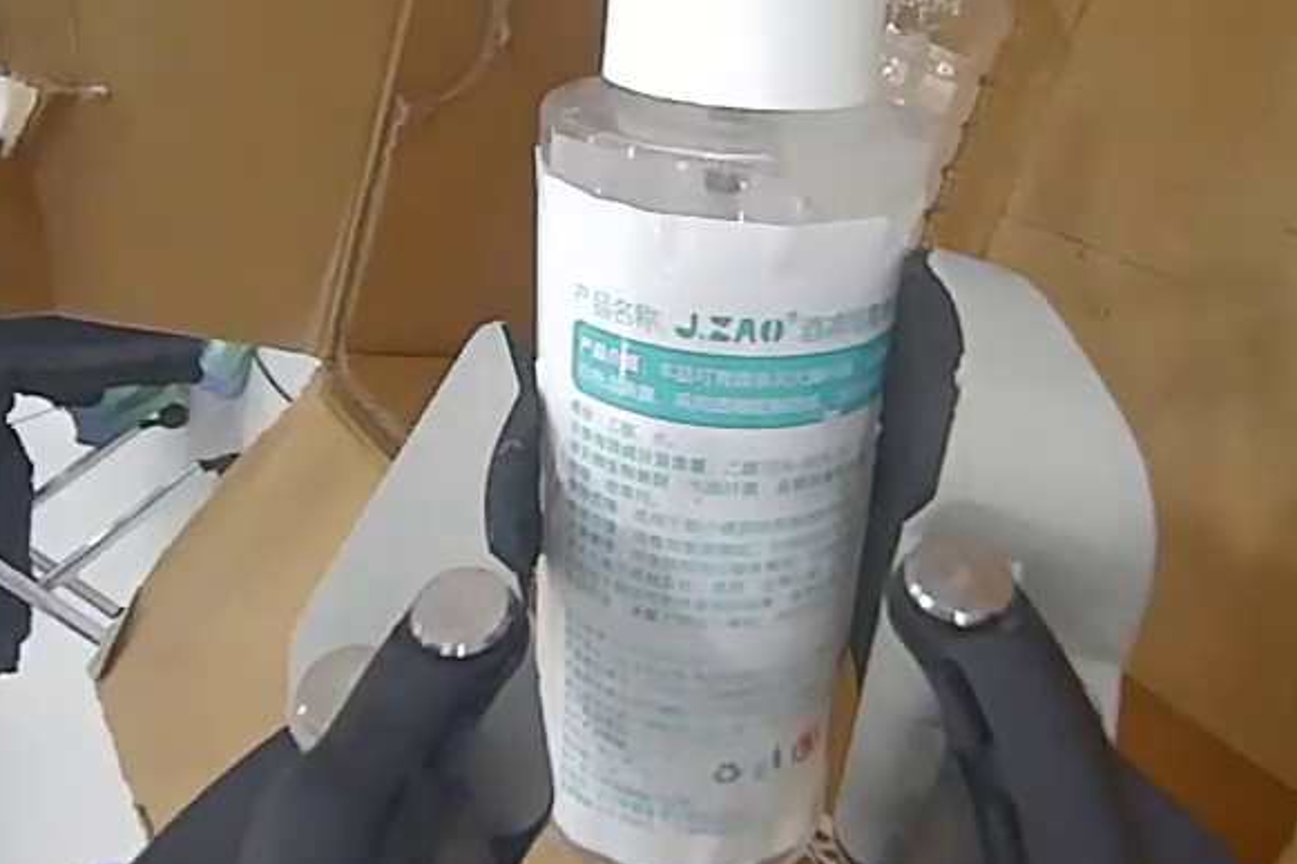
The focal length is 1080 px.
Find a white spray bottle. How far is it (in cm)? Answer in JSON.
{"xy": [728, 291], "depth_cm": 10.2}
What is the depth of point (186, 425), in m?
2.30
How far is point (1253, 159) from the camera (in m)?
0.29
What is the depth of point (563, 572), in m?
0.12
